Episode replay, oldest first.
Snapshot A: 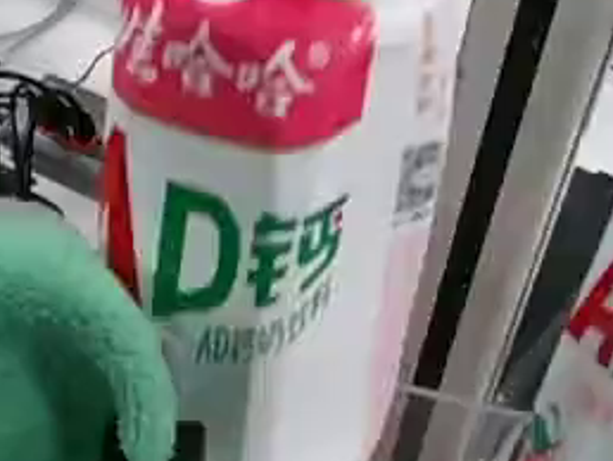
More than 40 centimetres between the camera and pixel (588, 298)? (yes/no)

No.

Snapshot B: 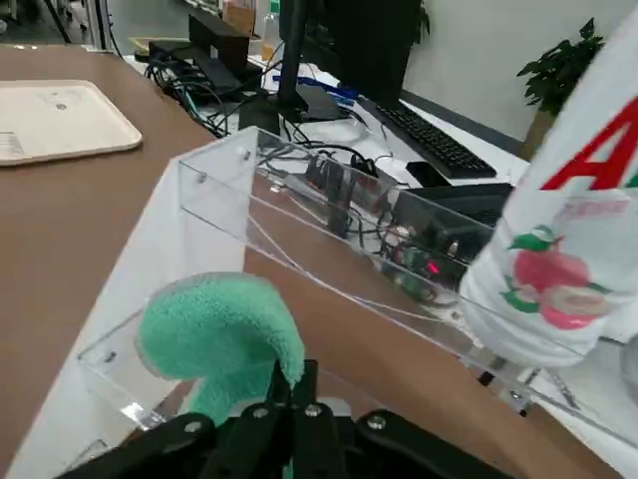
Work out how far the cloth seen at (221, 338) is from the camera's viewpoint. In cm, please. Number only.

15

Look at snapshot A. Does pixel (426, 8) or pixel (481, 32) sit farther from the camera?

pixel (481, 32)

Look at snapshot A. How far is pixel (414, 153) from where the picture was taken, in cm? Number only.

15

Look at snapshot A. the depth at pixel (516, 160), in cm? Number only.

29

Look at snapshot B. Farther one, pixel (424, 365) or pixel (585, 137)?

pixel (424, 365)

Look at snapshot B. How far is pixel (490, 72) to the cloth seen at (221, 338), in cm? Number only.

342

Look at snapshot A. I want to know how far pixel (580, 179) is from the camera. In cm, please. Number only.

63

